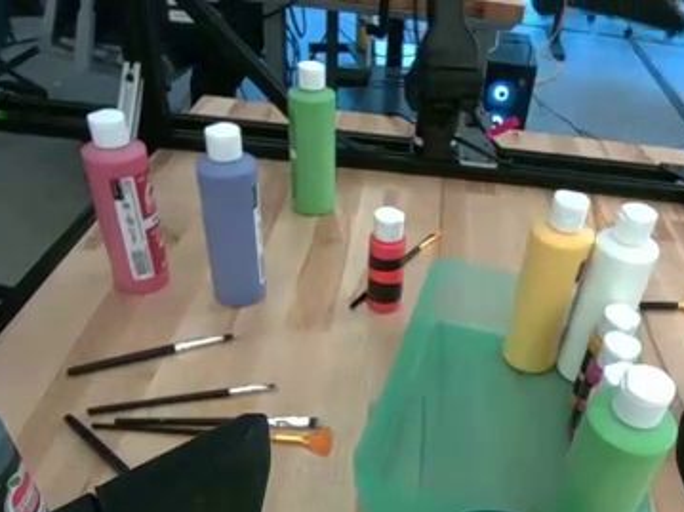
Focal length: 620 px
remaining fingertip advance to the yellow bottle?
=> I'd say 36 cm.
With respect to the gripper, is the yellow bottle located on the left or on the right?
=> Going by the photo, right.
